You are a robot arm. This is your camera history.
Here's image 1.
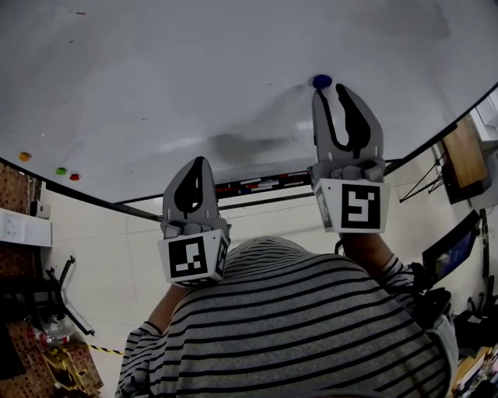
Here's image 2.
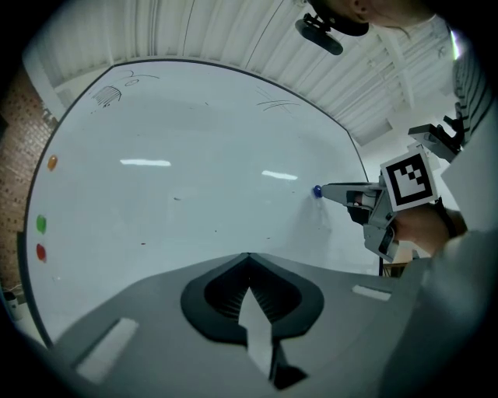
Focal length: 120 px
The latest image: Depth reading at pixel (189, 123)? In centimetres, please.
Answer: 16.9 cm
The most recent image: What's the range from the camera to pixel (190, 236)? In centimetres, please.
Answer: 12.9 cm
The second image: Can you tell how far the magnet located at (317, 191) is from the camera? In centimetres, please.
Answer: 23.0 cm
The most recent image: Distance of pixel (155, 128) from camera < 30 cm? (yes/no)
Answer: yes
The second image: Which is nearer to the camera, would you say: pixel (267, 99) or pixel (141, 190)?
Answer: pixel (141, 190)
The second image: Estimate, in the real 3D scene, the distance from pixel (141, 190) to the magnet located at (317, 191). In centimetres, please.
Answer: 30.5 cm
